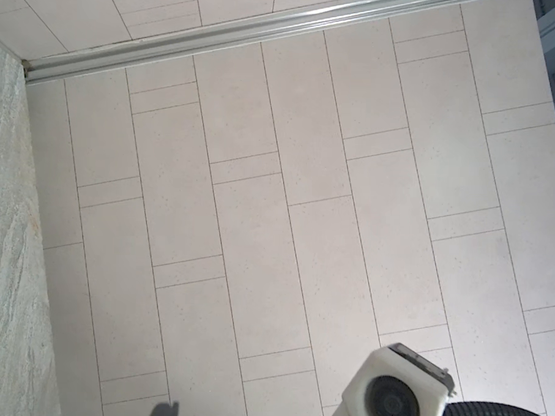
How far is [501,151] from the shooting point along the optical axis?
32.15 inches

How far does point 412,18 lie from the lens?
81.3 centimetres

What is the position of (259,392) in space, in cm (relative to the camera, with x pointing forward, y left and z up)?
(73.6, 3.8, -30.4)

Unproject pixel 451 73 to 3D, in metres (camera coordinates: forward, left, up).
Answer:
(0.815, -0.312, 0.234)

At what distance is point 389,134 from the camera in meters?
0.80

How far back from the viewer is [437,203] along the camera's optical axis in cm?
79.9

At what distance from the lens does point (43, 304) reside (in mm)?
617

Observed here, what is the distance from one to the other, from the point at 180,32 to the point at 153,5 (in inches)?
3.82

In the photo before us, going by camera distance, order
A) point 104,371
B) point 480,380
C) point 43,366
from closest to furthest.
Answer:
point 43,366 → point 104,371 → point 480,380

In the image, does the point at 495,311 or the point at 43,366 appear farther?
the point at 495,311

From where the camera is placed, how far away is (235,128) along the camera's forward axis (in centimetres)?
76.5

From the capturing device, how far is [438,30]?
2.681 feet

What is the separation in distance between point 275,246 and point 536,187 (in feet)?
1.57

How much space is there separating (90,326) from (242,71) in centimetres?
52.5

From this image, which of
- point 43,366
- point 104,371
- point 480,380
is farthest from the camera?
point 480,380

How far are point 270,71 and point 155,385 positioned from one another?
0.58m

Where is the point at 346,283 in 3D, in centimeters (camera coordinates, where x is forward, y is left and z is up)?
(76.9, -11.5, -12.7)

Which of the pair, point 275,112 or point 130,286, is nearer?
point 130,286

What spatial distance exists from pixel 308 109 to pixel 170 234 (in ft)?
1.11

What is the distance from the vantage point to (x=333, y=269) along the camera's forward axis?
76.8 centimetres

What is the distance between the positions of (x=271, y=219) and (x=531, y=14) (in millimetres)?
602

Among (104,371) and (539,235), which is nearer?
(104,371)

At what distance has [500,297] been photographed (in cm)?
80.0
